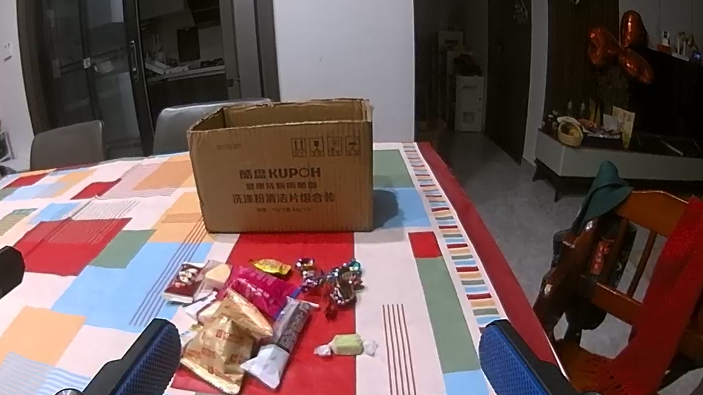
Prompt: Need depth of the green candy from the camera.
Response: Looking through the camera, the green candy is about 30.0 cm away.

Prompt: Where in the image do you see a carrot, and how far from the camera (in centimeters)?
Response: I can't find the carrot in this picture.

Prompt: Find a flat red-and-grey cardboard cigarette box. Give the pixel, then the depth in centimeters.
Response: The camera can't see the flat red-and-grey cardboard cigarette box from here.

Prompt: At which pixel can you see any box, and how far away, in centimeters?
Response: (283, 169), 44.8 cm

